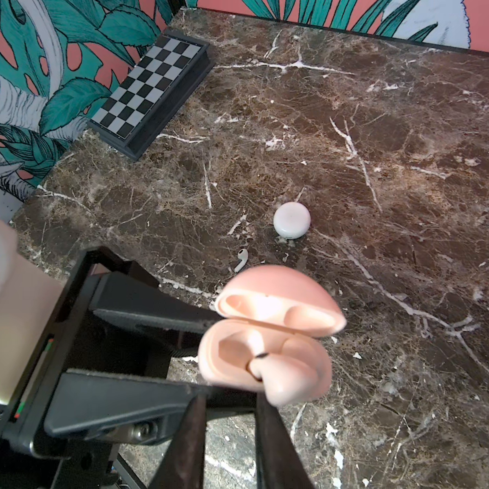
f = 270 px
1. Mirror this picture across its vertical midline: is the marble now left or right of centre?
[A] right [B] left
[B]
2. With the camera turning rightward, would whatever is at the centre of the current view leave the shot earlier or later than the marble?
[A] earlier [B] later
[A]
